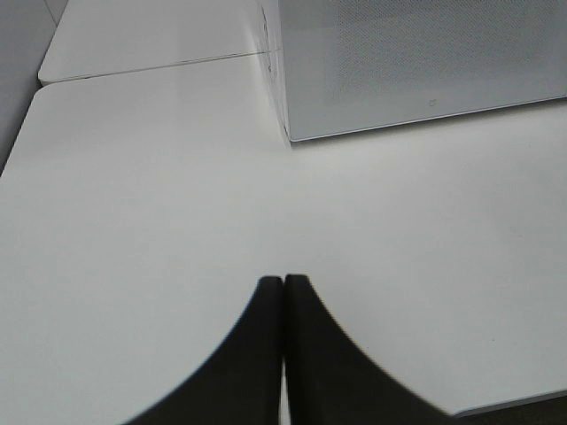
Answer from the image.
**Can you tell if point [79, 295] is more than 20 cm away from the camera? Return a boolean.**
True

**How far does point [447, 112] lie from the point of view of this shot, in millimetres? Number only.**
551

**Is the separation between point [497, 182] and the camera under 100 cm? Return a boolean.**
True

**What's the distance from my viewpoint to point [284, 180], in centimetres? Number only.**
52

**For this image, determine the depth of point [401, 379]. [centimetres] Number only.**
36

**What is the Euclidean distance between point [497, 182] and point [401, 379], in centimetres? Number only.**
25

